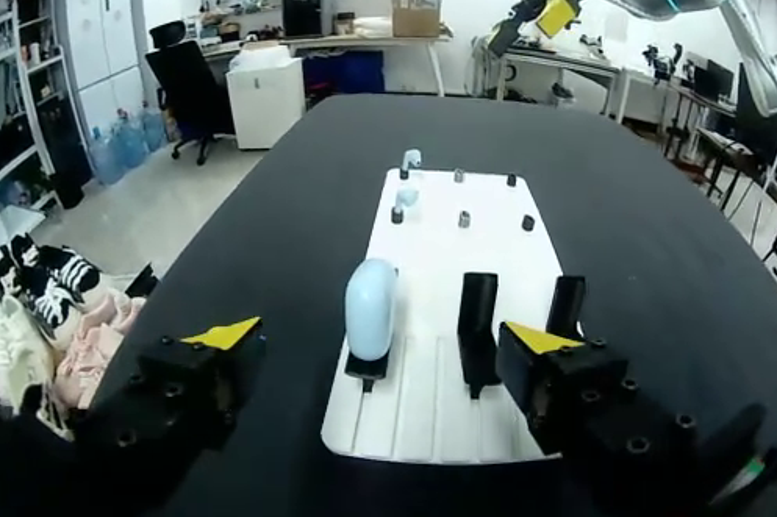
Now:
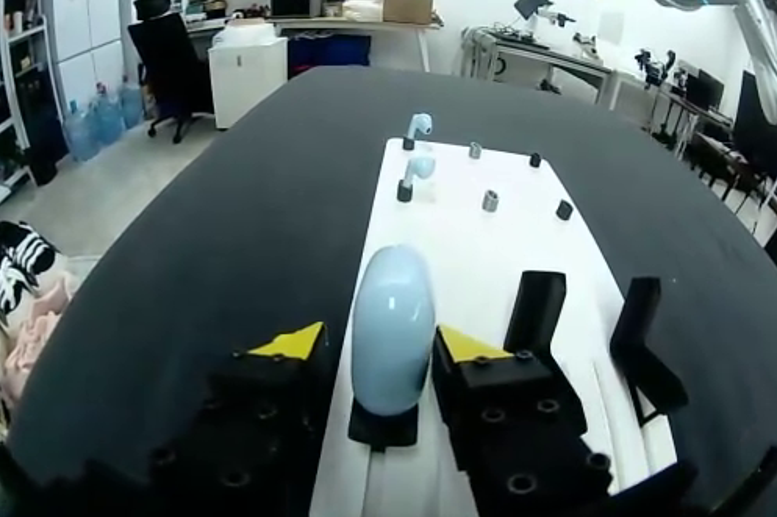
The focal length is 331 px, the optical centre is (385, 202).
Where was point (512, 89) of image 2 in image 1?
[510, 107]
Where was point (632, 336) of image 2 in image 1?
[561, 323]
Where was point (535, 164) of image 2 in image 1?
[511, 184]
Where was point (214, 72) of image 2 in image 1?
[233, 95]
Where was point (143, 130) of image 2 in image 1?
[166, 153]
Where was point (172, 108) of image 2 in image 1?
[194, 131]
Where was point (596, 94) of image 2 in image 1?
[606, 93]
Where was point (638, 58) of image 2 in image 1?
[646, 54]
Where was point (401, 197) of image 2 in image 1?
[394, 220]
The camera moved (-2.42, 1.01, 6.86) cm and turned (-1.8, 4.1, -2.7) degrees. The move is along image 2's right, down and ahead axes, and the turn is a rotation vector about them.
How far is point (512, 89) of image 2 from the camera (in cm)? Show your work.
In image 1: (510, 107)
Lens distortion: too large to triangulate
Depth: about 57.3 cm
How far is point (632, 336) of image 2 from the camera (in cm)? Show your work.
In image 1: (561, 323)
Lens distortion: too large to triangulate
Depth: about 11.3 cm
